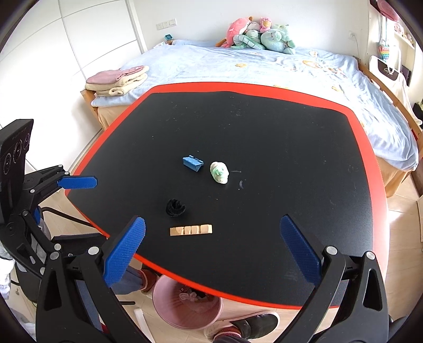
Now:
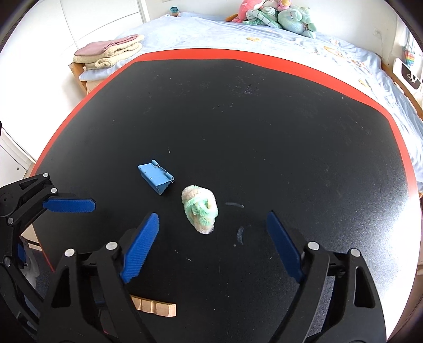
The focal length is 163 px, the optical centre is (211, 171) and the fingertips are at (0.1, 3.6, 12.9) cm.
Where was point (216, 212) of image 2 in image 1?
[228, 173]
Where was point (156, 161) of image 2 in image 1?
[191, 155]
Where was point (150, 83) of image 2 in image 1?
[172, 111]
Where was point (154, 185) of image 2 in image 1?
[193, 166]
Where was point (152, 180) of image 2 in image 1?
[192, 163]
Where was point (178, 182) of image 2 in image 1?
[205, 164]
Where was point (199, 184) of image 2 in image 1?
[218, 161]
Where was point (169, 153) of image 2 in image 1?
[197, 151]
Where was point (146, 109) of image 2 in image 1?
[175, 128]
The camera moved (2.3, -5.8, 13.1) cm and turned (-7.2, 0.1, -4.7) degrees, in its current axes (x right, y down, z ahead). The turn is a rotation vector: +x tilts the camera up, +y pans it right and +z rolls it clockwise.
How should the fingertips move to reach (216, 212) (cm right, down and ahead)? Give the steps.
In image 1: (228, 173)
Lens distortion: small
Corrected for the turn = (228, 173) rotated by (7.2, -0.1, 4.7) degrees = (228, 154)
Shift in y = 154 - 212 = -58 px
Pixels from centre = 154 - 171 = -17 px
Depth = (focal length * move down - pixels from centre * move ahead) / shift = (163 * (-5.8) - (-17) * 13.1) / (-58) = (-945.4 - (-222.7)) / (-58) = -722.7 / (-58) = 12.5 cm
Right of the camera = (x - centre x) * depth / focal length = (216 - 211) * 12.5 / 163 = 0.4 cm
Down from the camera = (y - centre y) * depth / focal length = (212 - 171) * 12.5 / 163 = 3.1 cm
Offset = (right, down, depth) - fingertips = (0.4, 3.1, 12.5) - (0.1, 3.6, 12.9) = (0.3, -0.5, -0.4) cm
Between the fingers? yes
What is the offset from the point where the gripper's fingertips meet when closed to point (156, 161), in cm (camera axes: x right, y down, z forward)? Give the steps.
In image 1: (191, 155)
Lens distortion: too large to triangulate
Depth by eye ~ 16.2 cm
Right of the camera ~ -5.7 cm
Down from the camera ~ -1.0 cm
Offset = (right, down, depth) - fingertips = (-5.7, -1.0, 16.2) - (0.1, 3.6, 12.9) = (-5.8, -4.6, 3.3) cm
Between the fingers? no
